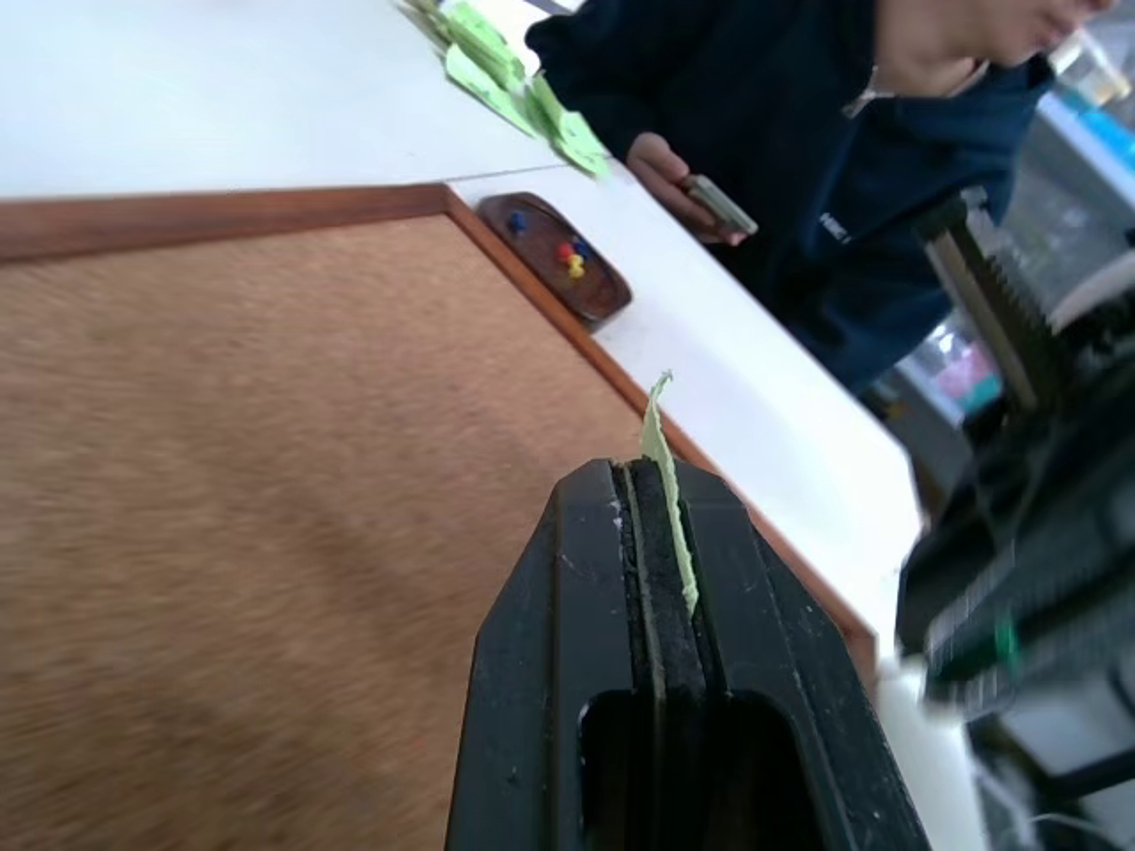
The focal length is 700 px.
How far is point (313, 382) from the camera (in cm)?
19.4
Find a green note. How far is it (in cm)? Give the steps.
Pixel: (463, 70)
Endpoints: (445, 54), (536, 136)
Size in pixels = sqrt((536 - 445)^2 + (136 - 54)^2) = 122 px
True size ≈ 8.9 cm
Depth = focal length * true size / size in pixels = 700 * 8.9 / 122 = 51.1 cm
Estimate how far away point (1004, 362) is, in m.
0.164
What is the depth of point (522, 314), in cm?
31.2
